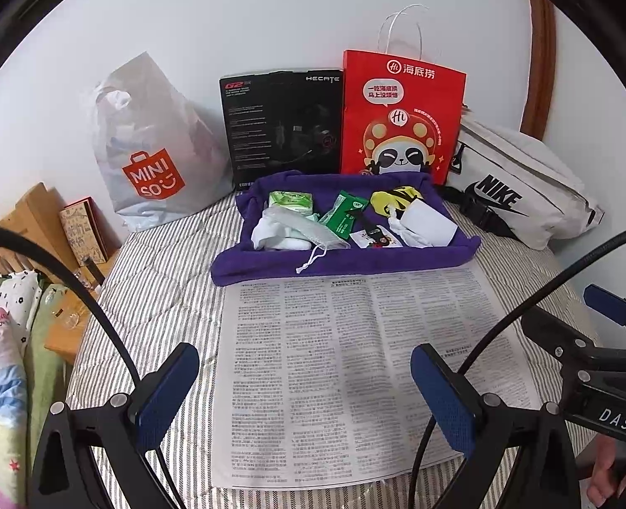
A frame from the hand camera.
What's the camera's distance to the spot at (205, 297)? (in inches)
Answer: 12 in
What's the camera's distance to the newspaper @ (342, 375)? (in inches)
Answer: 9 in
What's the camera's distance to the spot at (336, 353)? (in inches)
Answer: 10 in
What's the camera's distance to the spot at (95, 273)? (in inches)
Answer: 20 in
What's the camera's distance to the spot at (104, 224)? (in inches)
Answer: 23 in
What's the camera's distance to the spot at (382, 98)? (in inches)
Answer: 15 in
